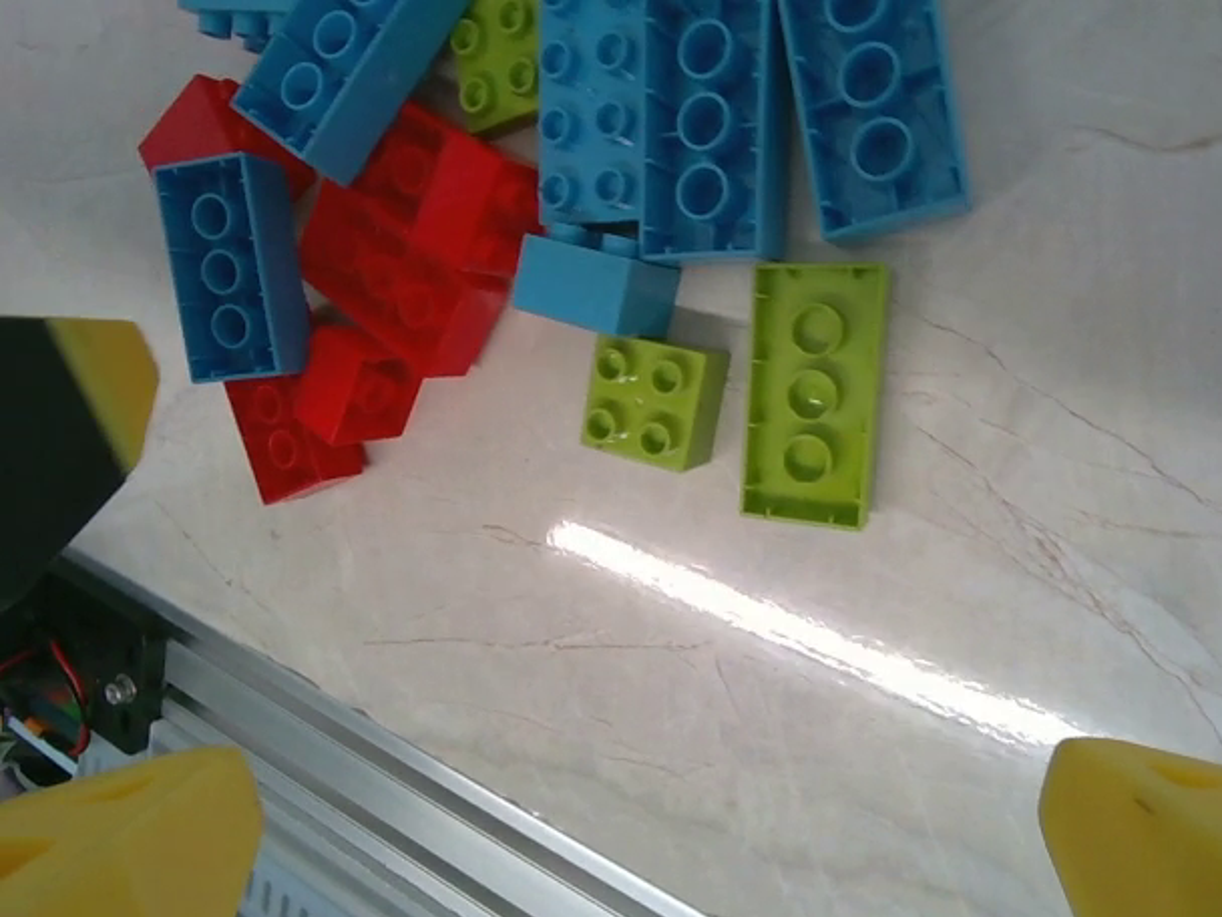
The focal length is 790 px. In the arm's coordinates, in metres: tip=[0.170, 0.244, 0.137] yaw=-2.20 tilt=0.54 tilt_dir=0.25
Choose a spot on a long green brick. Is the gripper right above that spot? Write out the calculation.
Long green brick: pixel (817, 393)
Where the gripper would land: (851, 562)
Error right in the picture ≈ -0.007 m
Error up in the picture ≈ 0.044 m
Picture right, in the arm's axes = (cos(yaw), sin(yaw)) = (cos(-2.20), sin(-2.20)) = (-0.589, -0.808)
Picture up, in the arm's axes = (-sin(yaw), cos(yaw)) = (0.808, -0.589)
Move = error right * picture right + error up * picture up = -0.007 * (-0.589, -0.808) + 0.044 * (0.808, -0.589) = (0.040, -0.020) m
New position = tip + move = (0.170, 0.244) + (0.040, -0.020) = (0.210, 0.224) m
Length of the move = sqrt(0.040^2 + (-0.020)^2) = 0.045 m
Lined up (within 0.02 m)? 0.045 >= 0.02, so no
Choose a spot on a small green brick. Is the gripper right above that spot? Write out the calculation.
Small green brick: pixel (656, 401)
Where the gripper would land: (851, 562)
Error right in the picture ≈ -0.047 m
Error up in the picture ≈ 0.044 m
Picture right, in the arm's axes = (cos(yaw), sin(yaw)) = (cos(-2.20), sin(-2.20)) = (-0.589, -0.808)
Picture up, in the arm's axes = (-sin(yaw), cos(yaw)) = (0.808, -0.589)
Move = error right * picture right + error up * picture up = -0.047 * (-0.589, -0.808) + 0.044 * (0.808, -0.589) = (0.063, 0.012) m
New position = tip + move = (0.170, 0.244) + (0.063, 0.012) = (0.233, 0.256) m
Length of the move = sqrt(0.063^2 + 0.012^2) = 0.064 m
Lined up (within 0.02 m)? 0.064 >= 0.02, so no
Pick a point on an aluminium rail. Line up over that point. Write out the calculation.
Aluminium rail: pixel (443, 815)
Where the gripper would land: (851, 562)
Error right in the picture ≈ -0.146 m
Error up in the picture ≈ -0.107 m
Picture right, in the arm's axes = (cos(yaw), sin(yaw)) = (cos(-2.20), sin(-2.20)) = (-0.589, -0.808)
Picture up, in the arm's axes = (-sin(yaw), cos(yaw)) = (0.808, -0.589)
Move = error right * picture right + error up * picture up = -0.146 * (-0.589, -0.808) + (-0.107) * (0.808, -0.589) = (0.000, 0.181) m
New position = tip + move = (0.170, 0.244) + (0.000, 0.181) = (0.170, 0.425) m
Length of the move = sqrt(0.000^2 + 0.181^2) = 0.181 m
Lined up already (within 0.02 m)? 0.181 >= 0.02, so no
